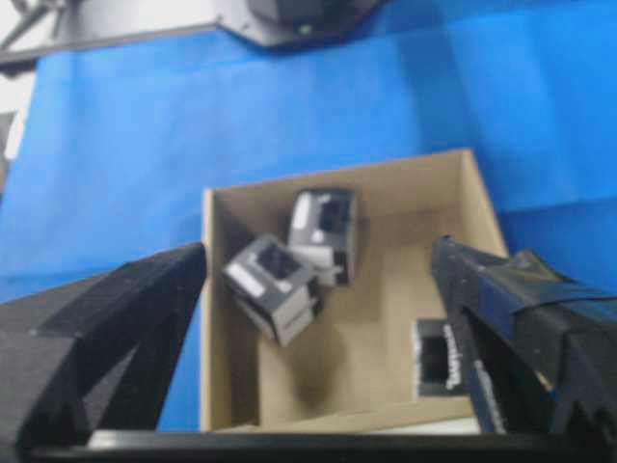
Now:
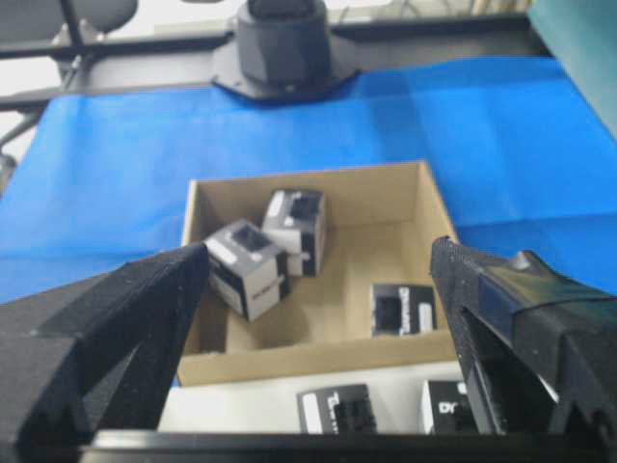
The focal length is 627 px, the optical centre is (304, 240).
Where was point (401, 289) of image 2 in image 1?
[447, 327]
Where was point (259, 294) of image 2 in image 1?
[291, 322]
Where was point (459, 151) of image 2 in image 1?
[503, 107]
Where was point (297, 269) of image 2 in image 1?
[329, 281]
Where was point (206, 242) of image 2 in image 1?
[229, 268]
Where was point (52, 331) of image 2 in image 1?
on the gripper
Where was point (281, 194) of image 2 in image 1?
[306, 197]
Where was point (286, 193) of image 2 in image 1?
[313, 195]
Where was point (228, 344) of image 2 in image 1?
[261, 376]
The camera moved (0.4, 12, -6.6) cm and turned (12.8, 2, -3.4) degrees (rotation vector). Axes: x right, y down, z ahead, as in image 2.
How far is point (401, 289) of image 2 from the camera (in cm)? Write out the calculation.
Match in image 1: (447, 327)
Lens distortion: small
Without the rotation = (447, 327) rotated by (-12.8, -2, 3.4) degrees = (422, 484)
Parallax in y = 484 - 289 = 195 px
Pixels from centre = 484 - 240 = 244 px
Depth = (focal length · move down - pixels from centre · move ahead) / parallax = (627 · 12 - 244 · (-6.6)) / 195 = (7524 - (-1610.4)) / 195 = 9134.4 / 195 = 46.8 cm
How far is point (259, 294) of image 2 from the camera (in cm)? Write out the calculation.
Match in image 1: (291, 322)
Lens distortion: small
Without the rotation = (291, 322) rotated by (-12.8, -2, 3.4) degrees = (258, 470)
Parallax in y = 470 - 294 = 176 px
Pixels from centre = 470 - 240 = 230 px
Depth = (focal length · move down - pixels from centre · move ahead) / parallax = (627 · 12 - 230 · (-6.6)) / 176 = (7524 - (-1518)) / 176 = 9042 / 176 = 51.4 cm
